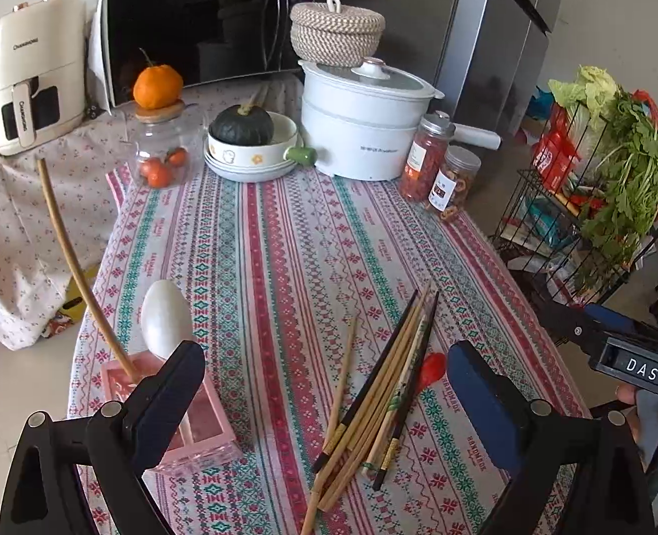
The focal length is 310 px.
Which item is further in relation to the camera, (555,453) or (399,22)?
(399,22)

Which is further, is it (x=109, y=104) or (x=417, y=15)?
(x=417, y=15)

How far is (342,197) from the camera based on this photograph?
492mm

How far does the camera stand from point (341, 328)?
331 mm

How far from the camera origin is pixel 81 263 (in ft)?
1.648

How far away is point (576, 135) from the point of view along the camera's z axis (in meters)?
0.365

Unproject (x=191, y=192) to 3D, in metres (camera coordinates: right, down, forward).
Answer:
(-0.221, -0.119, 0.446)

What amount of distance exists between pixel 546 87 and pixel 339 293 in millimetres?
3008

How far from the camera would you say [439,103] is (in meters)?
0.618

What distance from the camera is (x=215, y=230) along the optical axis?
0.400 metres

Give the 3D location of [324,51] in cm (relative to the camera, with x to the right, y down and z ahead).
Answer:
(-0.8, -36.3, 42.4)

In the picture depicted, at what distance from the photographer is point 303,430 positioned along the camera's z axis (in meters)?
0.249

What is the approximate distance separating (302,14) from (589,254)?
2.077 feet

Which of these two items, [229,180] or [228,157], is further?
[229,180]

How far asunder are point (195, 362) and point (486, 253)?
467 millimetres

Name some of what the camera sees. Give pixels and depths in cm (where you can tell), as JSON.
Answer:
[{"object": "long wooden stick", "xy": [79, 281], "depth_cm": 12.1}, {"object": "striped tablecloth", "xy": [287, 240], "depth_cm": 41.0}, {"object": "pink perforated utensil holder", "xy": [196, 414]}, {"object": "white spoon", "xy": [164, 320], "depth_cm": 16.6}]

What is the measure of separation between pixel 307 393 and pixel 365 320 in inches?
4.34

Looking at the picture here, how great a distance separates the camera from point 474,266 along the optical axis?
0.426m
